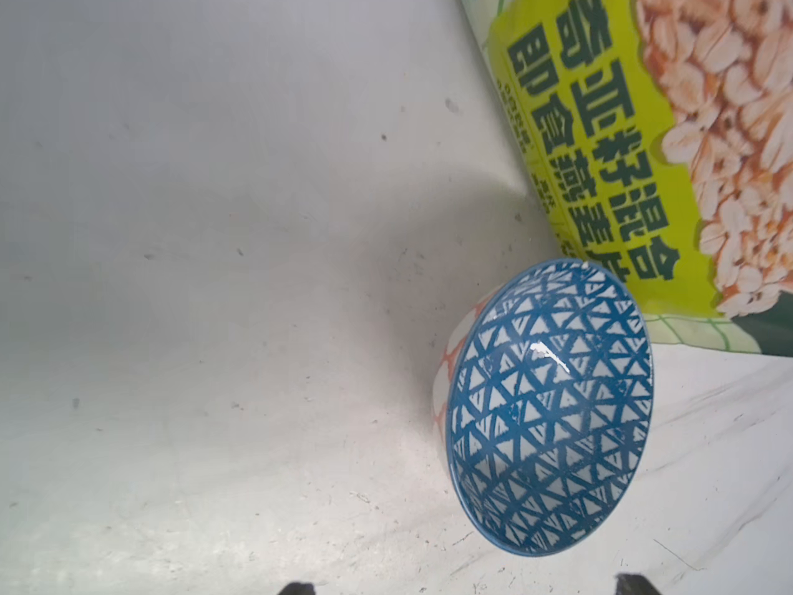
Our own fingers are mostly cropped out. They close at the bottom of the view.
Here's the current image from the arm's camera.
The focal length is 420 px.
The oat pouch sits 7 inches from the gripper's fingertips.
